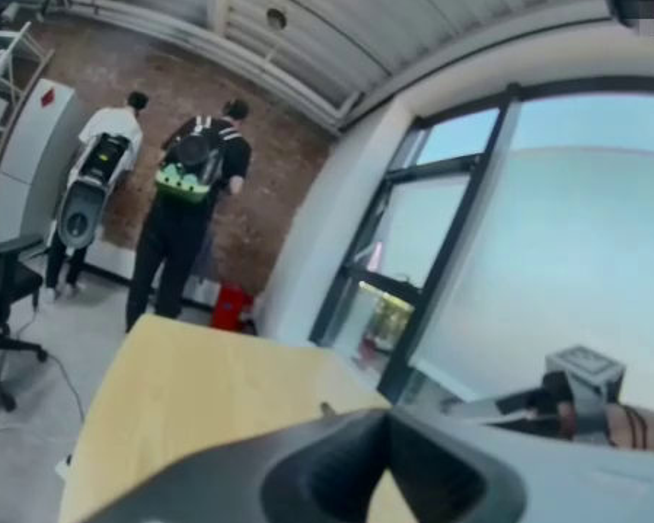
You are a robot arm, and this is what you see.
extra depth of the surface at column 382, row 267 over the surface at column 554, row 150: 0.90 meters
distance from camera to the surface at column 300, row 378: 0.53 meters
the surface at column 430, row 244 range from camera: 1.29 meters
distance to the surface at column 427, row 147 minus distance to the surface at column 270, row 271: -1.09 meters
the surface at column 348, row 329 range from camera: 1.79 meters
